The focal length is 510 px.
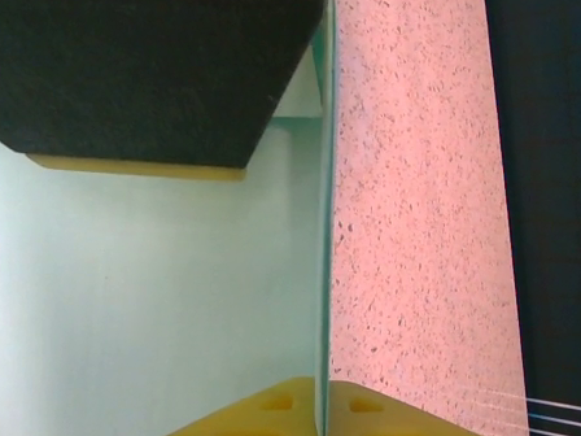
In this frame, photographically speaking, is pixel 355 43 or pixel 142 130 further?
pixel 355 43

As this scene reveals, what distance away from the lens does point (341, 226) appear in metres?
0.261

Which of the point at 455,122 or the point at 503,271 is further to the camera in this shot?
the point at 503,271

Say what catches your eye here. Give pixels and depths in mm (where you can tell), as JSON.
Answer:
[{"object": "card", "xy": [323, 226]}, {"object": "pale panel", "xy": [92, 328], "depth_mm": 155}]

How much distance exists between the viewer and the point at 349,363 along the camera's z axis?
0.265 metres

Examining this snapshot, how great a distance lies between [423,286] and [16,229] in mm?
249

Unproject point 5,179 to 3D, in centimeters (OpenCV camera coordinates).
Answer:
(-8.2, -1.1, 15.0)

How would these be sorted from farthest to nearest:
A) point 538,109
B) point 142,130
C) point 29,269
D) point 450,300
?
point 538,109
point 450,300
point 29,269
point 142,130

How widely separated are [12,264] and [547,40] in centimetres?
45.3

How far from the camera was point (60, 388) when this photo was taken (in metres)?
0.154

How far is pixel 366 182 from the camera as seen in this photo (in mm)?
280

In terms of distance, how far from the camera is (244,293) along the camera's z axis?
5.98 inches

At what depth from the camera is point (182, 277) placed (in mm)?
154

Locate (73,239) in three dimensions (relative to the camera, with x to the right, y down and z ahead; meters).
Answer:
(-0.065, 0.006, 0.154)

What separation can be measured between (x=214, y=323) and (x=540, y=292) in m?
0.435

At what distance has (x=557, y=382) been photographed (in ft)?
1.644

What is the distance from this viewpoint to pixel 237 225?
152mm

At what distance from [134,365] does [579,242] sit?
1.439 feet
